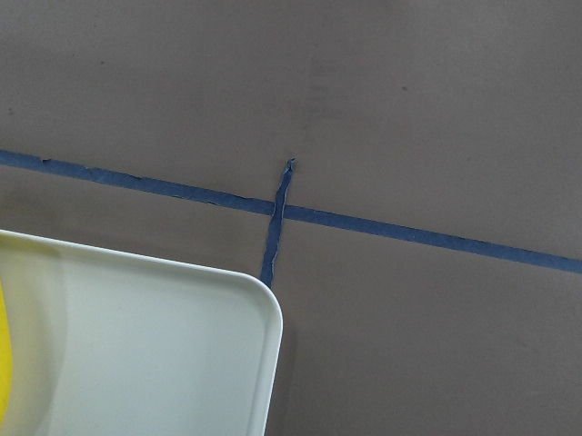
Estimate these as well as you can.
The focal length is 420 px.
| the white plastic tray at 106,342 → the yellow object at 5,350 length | 5.9 centimeters |
